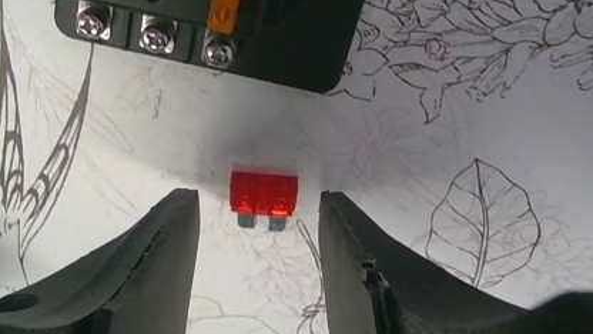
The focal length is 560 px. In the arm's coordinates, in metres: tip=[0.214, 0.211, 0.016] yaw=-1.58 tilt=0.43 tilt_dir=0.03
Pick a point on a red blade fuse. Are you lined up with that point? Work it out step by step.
Red blade fuse: at (257, 193)
Going straight down, the gripper lands at: (246, 191)
Offset right in the picture ≈ 0.003 m
Offset up in the picture ≈ 0.000 m
Picture right, in the arm's axes = (cos(yaw), sin(yaw)) = (cos(-1.58), sin(-1.58)) = (-0.009, -1.000)
Picture up, in the arm's axes = (-sin(yaw), cos(yaw)) = (1.000, -0.009)
Move = offset right · picture right + offset up · picture up = 0.003 · (-0.009, -1.000) + 0.000 · (1.000, -0.009) = (0.000, -0.003) m
Target = tip + move = (0.214, 0.211) + (0.000, -0.003) = (0.214, 0.208) m
Distance to move = √(0.000² + (-0.003)²) = 0.003 m
Lined up (within 0.02 m)? 0.003 < 0.02, so yes
